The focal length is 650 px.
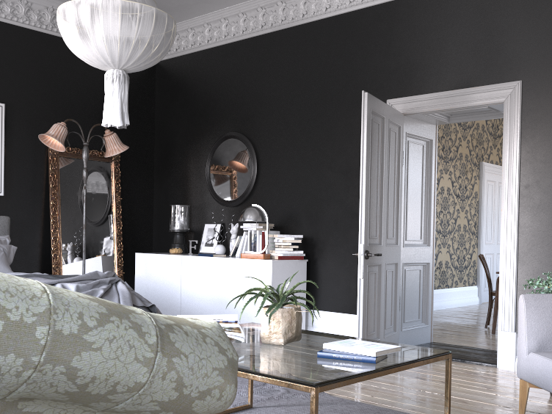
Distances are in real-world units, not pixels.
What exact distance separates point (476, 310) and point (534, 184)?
5294mm

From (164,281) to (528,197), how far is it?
4.36 m

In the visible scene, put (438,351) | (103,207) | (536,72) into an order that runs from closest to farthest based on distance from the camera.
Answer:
(438,351) < (536,72) < (103,207)

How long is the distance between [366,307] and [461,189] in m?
6.05

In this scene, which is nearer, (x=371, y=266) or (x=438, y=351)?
(x=438, y=351)

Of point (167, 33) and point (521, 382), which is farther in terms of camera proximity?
point (167, 33)

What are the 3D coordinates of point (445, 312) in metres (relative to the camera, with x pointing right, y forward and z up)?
(2.65, 9.98, -1.64)

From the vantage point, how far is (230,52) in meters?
8.25

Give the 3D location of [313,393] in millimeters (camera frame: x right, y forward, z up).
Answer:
(144, 2451, -715)

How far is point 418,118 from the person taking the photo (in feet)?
21.8

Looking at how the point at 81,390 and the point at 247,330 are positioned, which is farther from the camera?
the point at 247,330

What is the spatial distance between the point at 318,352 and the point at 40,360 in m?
2.06

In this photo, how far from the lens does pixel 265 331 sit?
11.0 feet

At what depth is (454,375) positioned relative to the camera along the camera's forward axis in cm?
530

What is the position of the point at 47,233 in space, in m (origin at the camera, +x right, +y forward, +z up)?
(-2.78, 8.07, -0.32)

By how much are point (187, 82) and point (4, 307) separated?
8.01 meters

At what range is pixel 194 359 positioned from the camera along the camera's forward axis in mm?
1305

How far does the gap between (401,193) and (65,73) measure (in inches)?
179

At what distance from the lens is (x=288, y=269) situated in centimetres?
688

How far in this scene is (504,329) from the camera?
562 centimetres

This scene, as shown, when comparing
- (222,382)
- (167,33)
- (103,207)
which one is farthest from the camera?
(103,207)

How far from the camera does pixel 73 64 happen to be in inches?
330

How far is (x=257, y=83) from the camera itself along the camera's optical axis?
7.91 metres
